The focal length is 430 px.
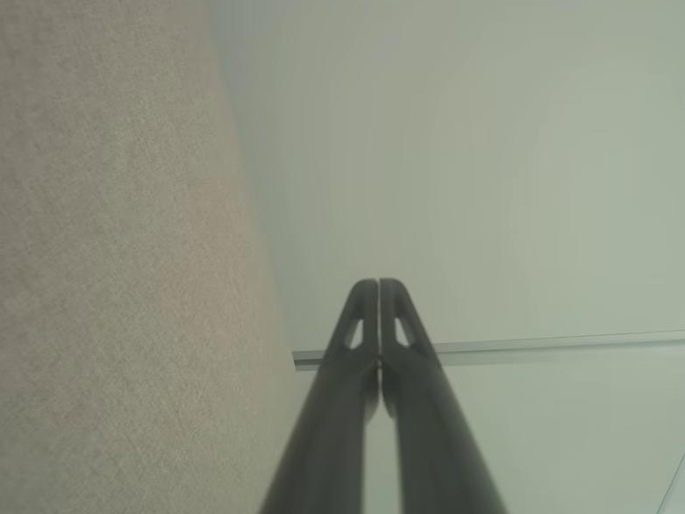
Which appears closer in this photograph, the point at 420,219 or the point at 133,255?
the point at 133,255

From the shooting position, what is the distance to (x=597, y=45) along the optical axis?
58.6 centimetres

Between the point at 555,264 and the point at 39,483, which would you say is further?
the point at 555,264

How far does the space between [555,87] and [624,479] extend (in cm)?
93.4

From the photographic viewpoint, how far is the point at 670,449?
0.884m

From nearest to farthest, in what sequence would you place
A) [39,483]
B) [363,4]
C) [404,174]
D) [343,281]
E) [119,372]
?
[39,483] → [119,372] → [363,4] → [404,174] → [343,281]

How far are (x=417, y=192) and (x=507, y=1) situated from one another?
1.009 ft

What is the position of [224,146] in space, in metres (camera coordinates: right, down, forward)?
(-0.084, -0.078, 0.317)

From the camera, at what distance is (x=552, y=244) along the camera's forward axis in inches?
29.04

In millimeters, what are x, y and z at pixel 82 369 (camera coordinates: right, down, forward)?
(-98, 43, 170)

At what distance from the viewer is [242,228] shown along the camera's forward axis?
336 millimetres

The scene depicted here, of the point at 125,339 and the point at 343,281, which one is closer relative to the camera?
the point at 125,339

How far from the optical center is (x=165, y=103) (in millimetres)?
243

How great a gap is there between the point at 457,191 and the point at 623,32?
32.9 cm

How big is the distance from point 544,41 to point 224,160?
1.733ft

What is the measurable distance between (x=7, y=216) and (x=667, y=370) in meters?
1.038

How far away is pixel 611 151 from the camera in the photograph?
0.647 metres

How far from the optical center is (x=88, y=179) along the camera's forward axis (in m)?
0.179

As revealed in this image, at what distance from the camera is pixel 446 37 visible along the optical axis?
23.99 inches

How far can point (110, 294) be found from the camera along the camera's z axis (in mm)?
187

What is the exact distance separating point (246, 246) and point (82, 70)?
175 millimetres

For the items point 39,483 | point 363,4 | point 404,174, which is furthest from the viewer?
point 404,174

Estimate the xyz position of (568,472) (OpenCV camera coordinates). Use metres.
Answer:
(0.555, 0.532, 0.994)
